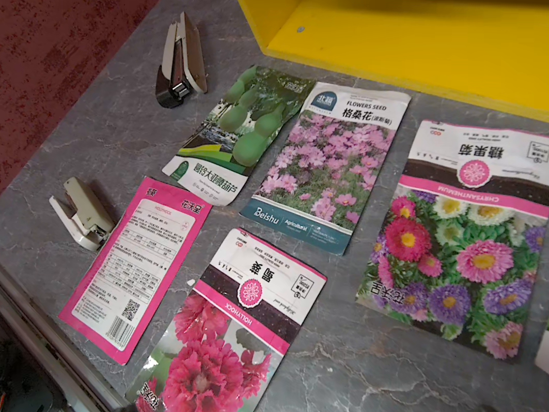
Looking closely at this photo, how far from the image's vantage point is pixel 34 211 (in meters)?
0.504

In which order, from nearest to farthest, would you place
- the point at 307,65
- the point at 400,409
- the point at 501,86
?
the point at 400,409, the point at 501,86, the point at 307,65

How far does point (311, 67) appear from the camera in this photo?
0.420 metres

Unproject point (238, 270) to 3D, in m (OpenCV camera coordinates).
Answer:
(-0.032, 0.057, 0.324)

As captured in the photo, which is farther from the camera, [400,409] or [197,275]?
[197,275]

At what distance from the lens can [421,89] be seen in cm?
33.9

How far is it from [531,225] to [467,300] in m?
0.071

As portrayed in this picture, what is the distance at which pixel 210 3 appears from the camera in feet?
1.913

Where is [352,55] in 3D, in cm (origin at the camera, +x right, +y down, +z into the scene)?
(8.7, -15.3, 38.8)

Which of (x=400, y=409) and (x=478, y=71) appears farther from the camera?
(x=478, y=71)

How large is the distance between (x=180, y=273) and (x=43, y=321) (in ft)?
0.594

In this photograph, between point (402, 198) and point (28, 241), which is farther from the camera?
point (28, 241)

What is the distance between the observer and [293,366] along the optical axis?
267 mm

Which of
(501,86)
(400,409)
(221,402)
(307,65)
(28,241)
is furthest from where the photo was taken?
(28,241)

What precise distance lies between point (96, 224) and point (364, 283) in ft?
0.988

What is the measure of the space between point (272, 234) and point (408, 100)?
179 millimetres

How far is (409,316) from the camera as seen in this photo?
248 millimetres

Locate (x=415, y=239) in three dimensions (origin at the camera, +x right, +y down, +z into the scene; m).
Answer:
(0.115, 0.026, 0.274)

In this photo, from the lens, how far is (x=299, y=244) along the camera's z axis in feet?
1.040

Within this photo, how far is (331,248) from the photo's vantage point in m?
0.296

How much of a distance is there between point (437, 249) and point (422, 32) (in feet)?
0.728

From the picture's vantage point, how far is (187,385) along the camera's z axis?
293mm

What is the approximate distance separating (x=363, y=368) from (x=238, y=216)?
7.22 inches
